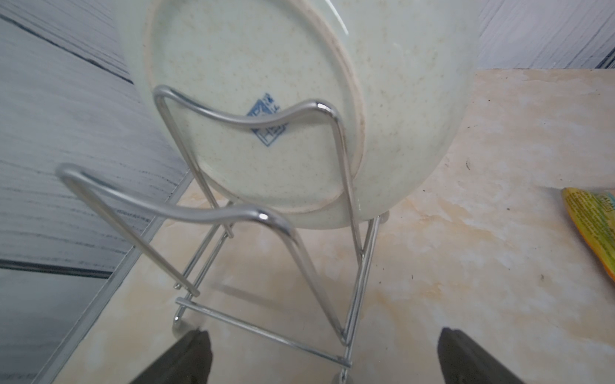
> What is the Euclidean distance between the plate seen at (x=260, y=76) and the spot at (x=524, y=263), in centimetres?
Around 20.4 centimetres, point to point.
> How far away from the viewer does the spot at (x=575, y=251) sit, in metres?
Somewhere near 0.166 metres.
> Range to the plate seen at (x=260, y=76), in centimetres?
9.7 centimetres or so.
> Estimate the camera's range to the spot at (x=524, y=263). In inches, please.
Depth: 6.6 inches.
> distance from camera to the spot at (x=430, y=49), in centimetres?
About 8.1 centimetres from the camera.
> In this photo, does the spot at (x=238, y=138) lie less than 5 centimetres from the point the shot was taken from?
No
